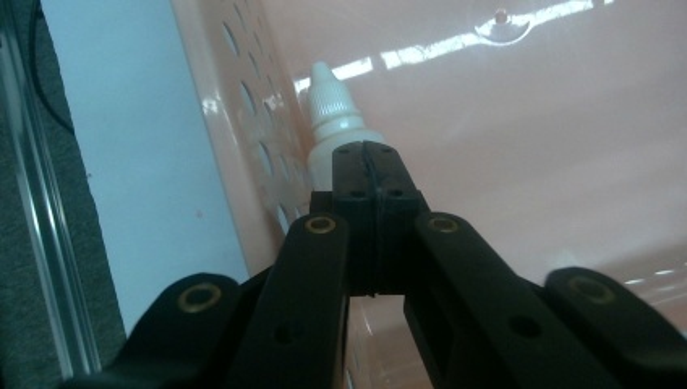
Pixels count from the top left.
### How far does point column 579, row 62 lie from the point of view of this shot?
14.7 centimetres from the camera.

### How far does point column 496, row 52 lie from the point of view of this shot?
14.9 centimetres from the camera.

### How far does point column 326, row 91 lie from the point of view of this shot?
12.7 centimetres from the camera.

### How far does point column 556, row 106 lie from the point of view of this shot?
14.7 centimetres from the camera.

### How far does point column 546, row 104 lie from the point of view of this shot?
14.7 centimetres from the camera.

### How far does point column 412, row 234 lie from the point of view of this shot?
8.1 centimetres from the camera.

